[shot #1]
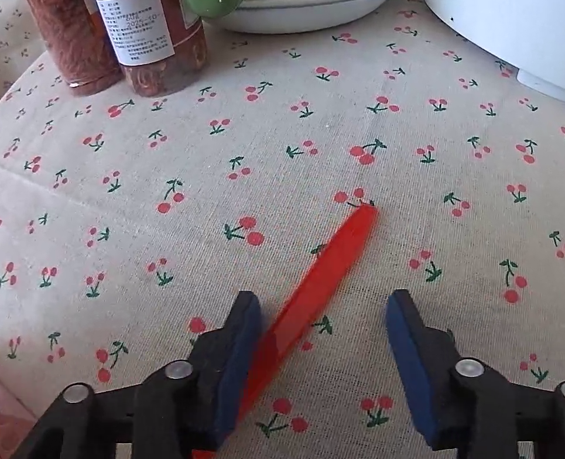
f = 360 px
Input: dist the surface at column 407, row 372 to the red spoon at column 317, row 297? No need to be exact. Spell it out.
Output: four centimetres
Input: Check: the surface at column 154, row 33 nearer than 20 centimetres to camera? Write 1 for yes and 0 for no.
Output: 1
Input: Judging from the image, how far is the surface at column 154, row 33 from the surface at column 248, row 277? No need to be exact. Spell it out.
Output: thirteen centimetres
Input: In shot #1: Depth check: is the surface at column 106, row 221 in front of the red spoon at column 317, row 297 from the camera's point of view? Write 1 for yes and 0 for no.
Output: 0
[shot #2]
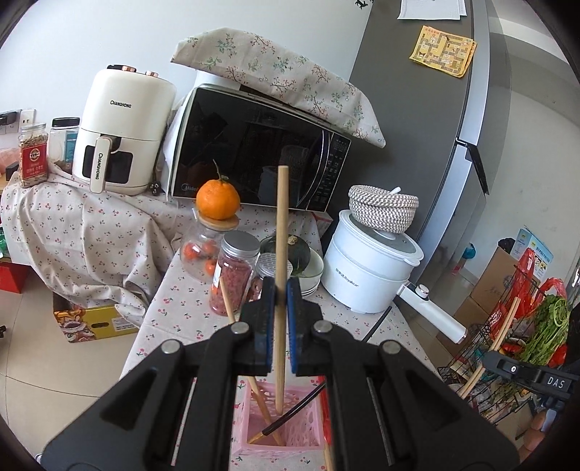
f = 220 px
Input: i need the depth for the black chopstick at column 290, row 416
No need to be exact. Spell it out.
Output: seventeen centimetres
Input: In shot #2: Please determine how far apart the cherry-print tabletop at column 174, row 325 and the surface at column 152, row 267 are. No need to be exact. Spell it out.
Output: twenty-three centimetres
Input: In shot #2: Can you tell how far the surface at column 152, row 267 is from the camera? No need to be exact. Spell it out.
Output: forty-seven centimetres
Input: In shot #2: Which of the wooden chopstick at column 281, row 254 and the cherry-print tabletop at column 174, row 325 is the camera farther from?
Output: the cherry-print tabletop
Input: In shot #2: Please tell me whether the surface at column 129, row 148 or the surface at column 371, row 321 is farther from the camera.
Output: the surface at column 371, row 321
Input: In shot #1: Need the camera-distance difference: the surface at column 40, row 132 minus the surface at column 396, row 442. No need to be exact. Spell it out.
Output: nine centimetres
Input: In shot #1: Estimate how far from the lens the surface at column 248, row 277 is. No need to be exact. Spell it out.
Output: thirteen centimetres
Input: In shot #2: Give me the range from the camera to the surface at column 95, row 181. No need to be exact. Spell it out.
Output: thirty-three centimetres
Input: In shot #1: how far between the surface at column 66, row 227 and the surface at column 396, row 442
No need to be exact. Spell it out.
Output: sixteen centimetres
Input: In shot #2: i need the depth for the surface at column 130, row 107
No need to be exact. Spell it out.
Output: thirty-four centimetres
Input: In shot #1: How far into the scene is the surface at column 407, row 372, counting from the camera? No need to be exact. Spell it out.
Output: nine centimetres
